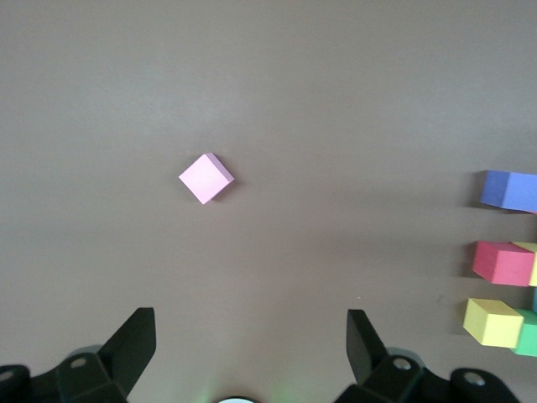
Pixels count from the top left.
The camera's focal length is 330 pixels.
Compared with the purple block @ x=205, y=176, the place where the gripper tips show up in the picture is lower.
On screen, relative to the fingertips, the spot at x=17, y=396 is lower.
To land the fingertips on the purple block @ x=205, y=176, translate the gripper 9.9 centimetres left, 7.6 centimetres up and 38.5 centimetres forward.
